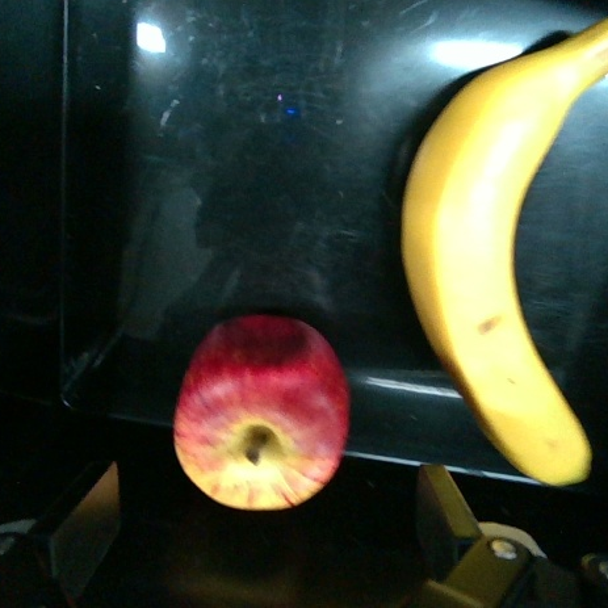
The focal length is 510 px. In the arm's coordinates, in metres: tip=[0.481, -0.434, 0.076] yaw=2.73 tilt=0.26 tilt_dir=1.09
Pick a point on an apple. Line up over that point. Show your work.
Apple: at (260, 410)
Going straight down, the gripper lands at: (270, 464)
Error right in the image ~ -0.003 m
Error up in the image ~ 0.021 m
Image right, in the arm's axes = (cos(yaw), sin(yaw)) = (cos(2.73), sin(2.73)) = (-0.916, 0.400)
Image up, in the arm's axes = (-sin(yaw), cos(yaw)) = (-0.400, -0.916)
Move = error right * image right + error up * image up = -0.003 * (-0.916, 0.400) + 0.021 * (-0.400, -0.916) = (-0.006, -0.020) m
Goal = tip + move = (0.481, -0.434) + (-0.006, -0.020) = (0.475, -0.454) m
Distance to move = sqrt((-0.006)**2 + (-0.020)**2) = 0.021 m
Already lined up (within 0.02 m)? 0.021 >= 0.02, so no
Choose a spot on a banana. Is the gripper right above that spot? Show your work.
Banana: at (479, 240)
Going straight down, the gripper lands at: (270, 464)
Error right in the image ~ 0.075 m
Error up in the image ~ 0.070 m
Image right, in the arm's axes = (cos(yaw), sin(yaw)) = (cos(2.73), sin(2.73)) = (-0.916, 0.400)
Image up, in the arm's axes = (-sin(yaw), cos(yaw)) = (-0.400, -0.916)
Move = error right * image right + error up * image up = 0.075 * (-0.916, 0.400) + 0.070 * (-0.400, -0.916) = (-0.097, -0.034) m
Goal = tip + move = (0.481, -0.434) + (-0.097, -0.034) = (0.384, -0.468) m
Distance to move = sqrt((-0.097)**2 + (-0.034)**2) = 0.103 m
Lined up (within 0.02 m)? 0.103 >= 0.02, so no
